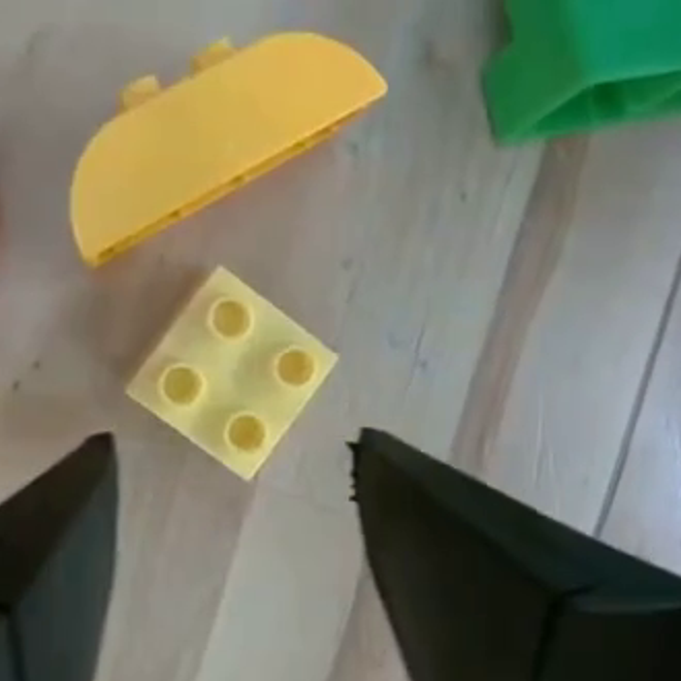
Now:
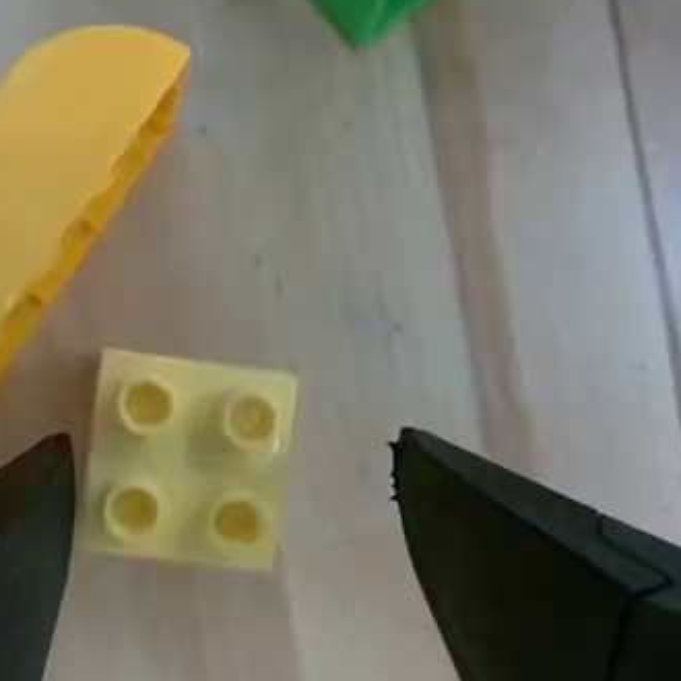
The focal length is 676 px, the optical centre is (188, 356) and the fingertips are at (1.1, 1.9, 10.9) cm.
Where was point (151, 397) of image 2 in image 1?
[235, 315]
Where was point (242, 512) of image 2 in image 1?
[250, 429]
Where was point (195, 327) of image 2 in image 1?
[283, 284]
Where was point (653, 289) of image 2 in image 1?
[621, 429]
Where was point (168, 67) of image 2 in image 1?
[365, 93]
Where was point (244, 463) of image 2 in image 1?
[272, 394]
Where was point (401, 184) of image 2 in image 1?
[478, 260]
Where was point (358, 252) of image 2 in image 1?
[422, 293]
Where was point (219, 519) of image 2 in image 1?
[234, 424]
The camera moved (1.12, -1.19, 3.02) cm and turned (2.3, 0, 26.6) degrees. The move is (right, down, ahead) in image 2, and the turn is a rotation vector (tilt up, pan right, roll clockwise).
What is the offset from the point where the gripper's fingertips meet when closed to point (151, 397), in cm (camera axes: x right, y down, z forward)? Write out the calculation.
Match in image 1: (235, 315)
Lens distortion: small
Corrected for the turn = (235, 315) rotated by (-2.3, 0, -26.6) degrees = (218, 325)
Disparity in y = 325 - 397 = -72 px
Pixels from centre = 325 - 356 = -31 px
Depth = (focal length × move down - pixels from centre × move ahead) / disparity = (676 × (-1.19) - (-31) × 3.02) / (-72) = (-804.44 - (-93.62)) / (-72) = -710.82 / (-72) = 9.9 cm
Right of the camera = (x - centre x) × depth / focal length = (151 - 188) × 9.9 / 676 = -0.5 cm
Down from the camera = (y - centre y) × depth / focal length = (397 - 356) × 9.9 / 676 = 0.6 cm
Offset = (right, down, depth) - fingertips = (-0.5, 0.6, 9.9) - (1.1, 1.9, 10.9) = (-1.6, -1.3, -1.0) cm
Between the fingers? maybe
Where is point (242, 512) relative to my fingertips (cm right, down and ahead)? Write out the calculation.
Match in image 1: (250, 429)
Lens distortion: small
Corrected for the turn = (250, 429) rotated by (-2.3, 0, -26.6) degrees = (283, 420)
Disparity in y = 420 - 512 = -92 px
Pixels from centre = 420 - 356 = 64 px
Depth = (focal length × move down - pixels from centre × move ahead) / disparity = (676 × (-1.19) - 64 × 3.02) / (-92) = (-804.44 - 193.28) / (-92) = -997.72 / (-92) = 10.8 cm
Right of the camera = (x - centre x) × depth / focal length = (242 - 188) × 10.8 / 676 = 0.9 cm
Down from the camera = (y - centre y) × depth / focal length = (512 - 356) × 10.8 / 676 = 2.5 cm
Offset = (right, down, depth) - fingertips = (0.9, 2.5, 10.8) - (1.1, 1.9, 10.9) = (-0.2, 0.6, -0.1) cm
Between the fingers? yes
